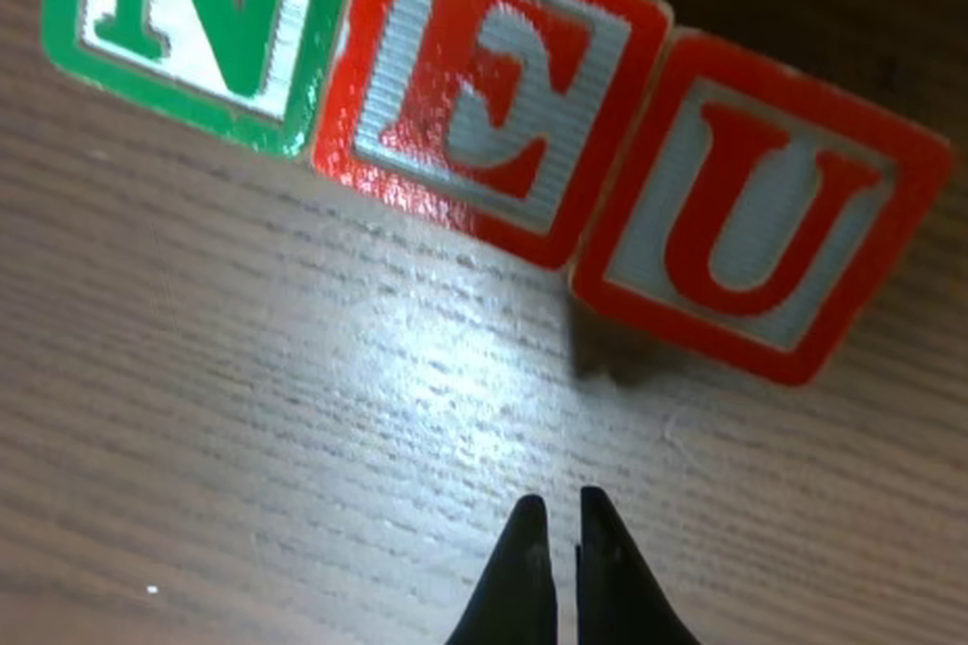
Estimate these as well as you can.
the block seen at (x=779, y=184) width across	3.0 cm
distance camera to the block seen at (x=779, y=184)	6.7 cm
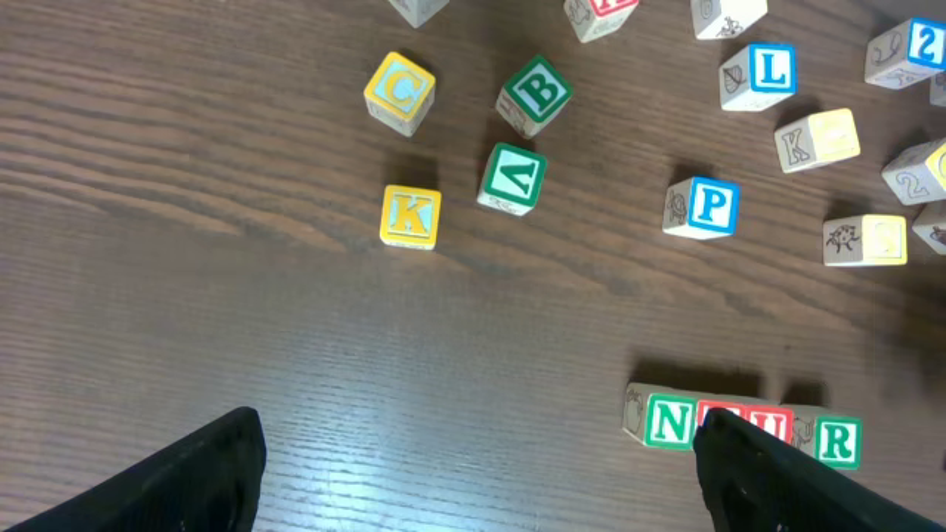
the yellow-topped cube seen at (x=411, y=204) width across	2.9 cm
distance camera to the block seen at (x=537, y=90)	26.9 cm
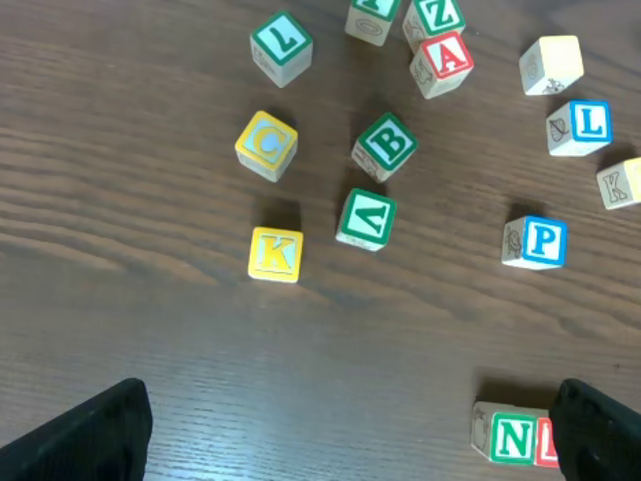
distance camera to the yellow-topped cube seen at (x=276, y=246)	26.9 cm
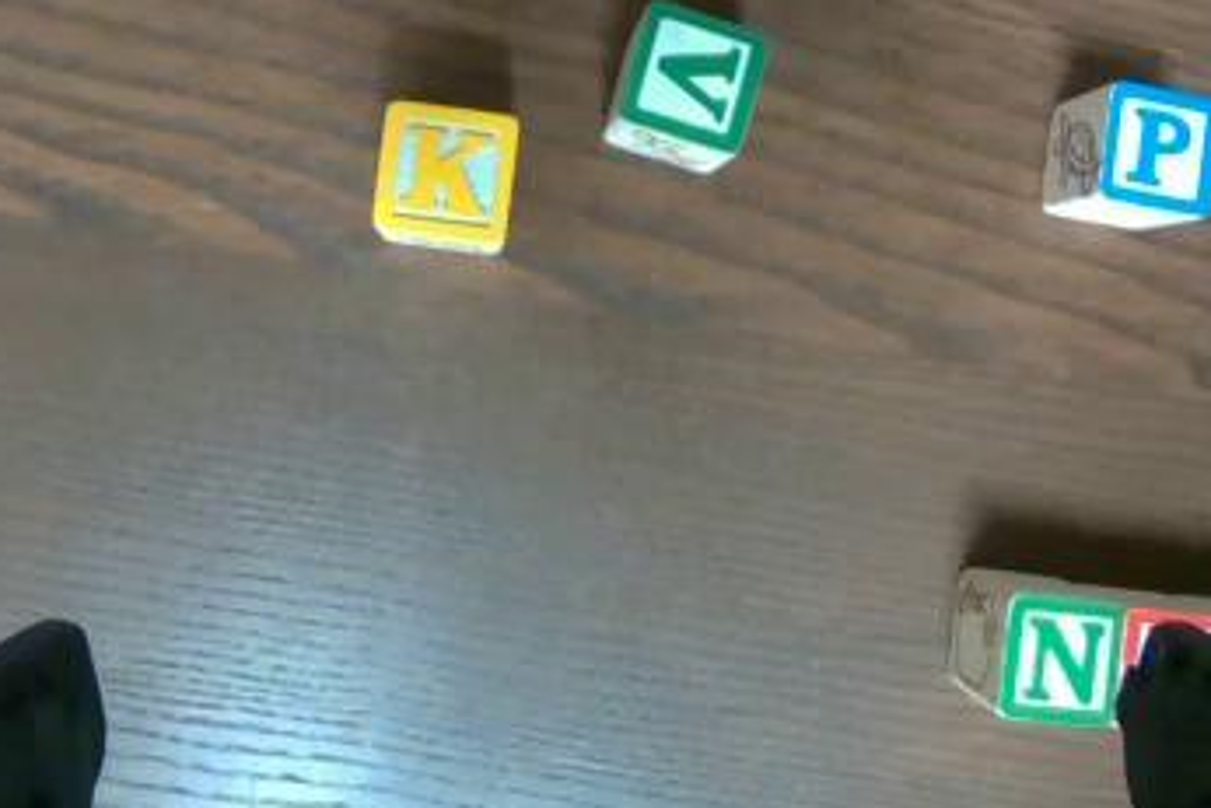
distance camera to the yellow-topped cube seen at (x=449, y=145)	25.9 cm
